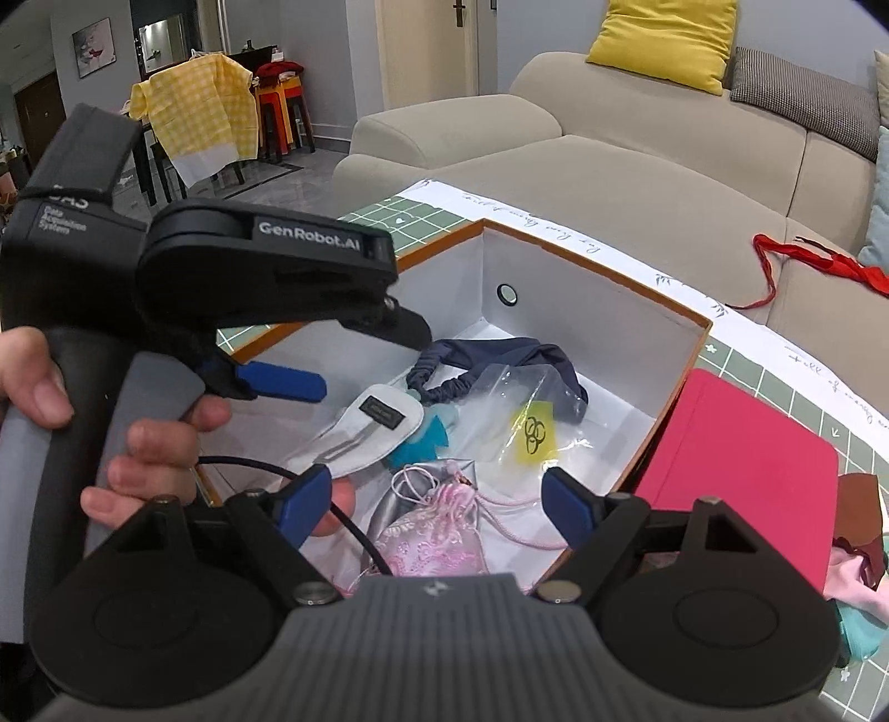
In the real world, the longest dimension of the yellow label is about 48 mm.
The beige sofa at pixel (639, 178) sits 753 mm from the camera.
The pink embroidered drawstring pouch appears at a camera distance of 221 mm.
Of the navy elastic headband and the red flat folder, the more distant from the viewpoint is the navy elastic headband.
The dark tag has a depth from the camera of 294 mm.
